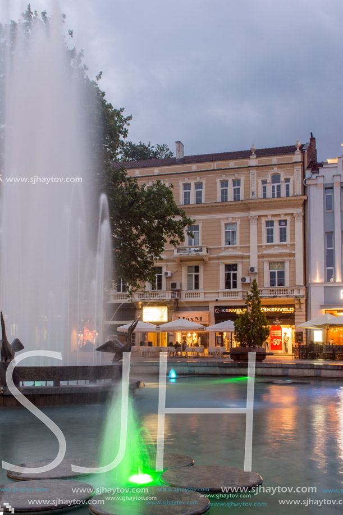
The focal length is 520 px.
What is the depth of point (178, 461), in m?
6.156
